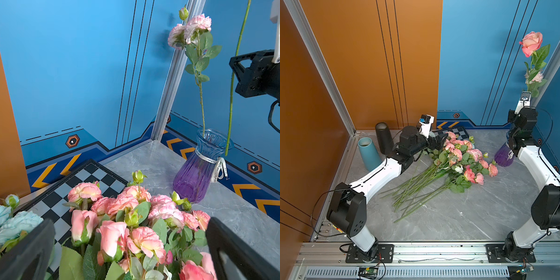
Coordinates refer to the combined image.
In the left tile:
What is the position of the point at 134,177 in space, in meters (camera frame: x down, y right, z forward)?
(0.090, -0.017, 0.398)

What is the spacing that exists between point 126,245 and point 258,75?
355 millimetres

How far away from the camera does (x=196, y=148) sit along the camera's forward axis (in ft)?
1.569

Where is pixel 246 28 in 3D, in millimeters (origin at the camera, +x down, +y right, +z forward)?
(-330, 335, 512)

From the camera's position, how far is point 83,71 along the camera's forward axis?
1.316ft

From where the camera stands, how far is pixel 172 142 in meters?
0.815

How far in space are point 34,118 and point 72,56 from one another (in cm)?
16.4

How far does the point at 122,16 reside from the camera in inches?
16.12

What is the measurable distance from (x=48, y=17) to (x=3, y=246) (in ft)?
1.329

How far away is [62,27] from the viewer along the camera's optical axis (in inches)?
12.58

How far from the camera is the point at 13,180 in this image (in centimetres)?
39.6

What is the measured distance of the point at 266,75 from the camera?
279mm

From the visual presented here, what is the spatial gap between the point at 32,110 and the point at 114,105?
0.252 meters

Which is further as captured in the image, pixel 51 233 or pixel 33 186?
pixel 33 186

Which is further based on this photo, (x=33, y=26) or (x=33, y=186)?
(x=33, y=186)

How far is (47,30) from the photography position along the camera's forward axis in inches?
11.95

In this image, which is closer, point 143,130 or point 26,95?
point 26,95
